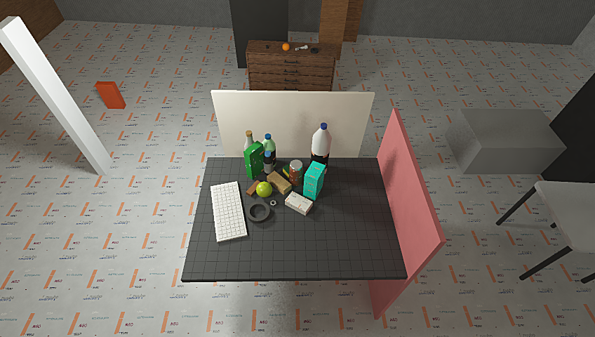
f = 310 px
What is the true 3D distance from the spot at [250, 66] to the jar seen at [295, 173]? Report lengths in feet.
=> approx 5.3ft
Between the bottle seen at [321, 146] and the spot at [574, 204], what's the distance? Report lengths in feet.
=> The distance is about 4.9ft.
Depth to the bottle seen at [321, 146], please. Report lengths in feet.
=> Depth: 4.6ft.
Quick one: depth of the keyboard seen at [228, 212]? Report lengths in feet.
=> It's about 4.6ft away.
